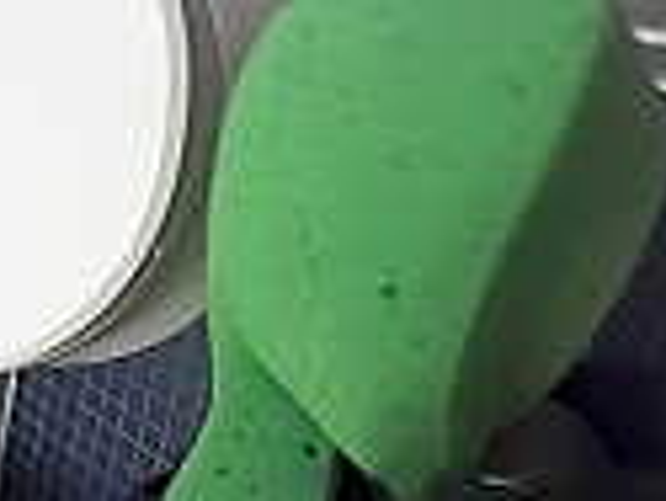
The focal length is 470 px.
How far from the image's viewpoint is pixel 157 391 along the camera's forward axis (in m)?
0.81

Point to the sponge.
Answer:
(428, 231)

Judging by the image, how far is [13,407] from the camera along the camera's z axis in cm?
99.9

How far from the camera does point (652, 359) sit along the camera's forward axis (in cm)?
51.2

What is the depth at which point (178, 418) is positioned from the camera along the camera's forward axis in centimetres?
79.6

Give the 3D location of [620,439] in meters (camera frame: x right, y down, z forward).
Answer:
(0.315, 0.208, 0.528)

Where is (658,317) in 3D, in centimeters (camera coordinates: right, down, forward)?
(34.0, 7.0, 50.8)

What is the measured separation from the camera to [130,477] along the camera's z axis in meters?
0.85

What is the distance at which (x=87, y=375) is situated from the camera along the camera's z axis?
0.89 meters

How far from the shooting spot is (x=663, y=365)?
1.670 ft

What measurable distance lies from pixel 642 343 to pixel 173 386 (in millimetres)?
686

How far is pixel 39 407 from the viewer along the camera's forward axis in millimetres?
960
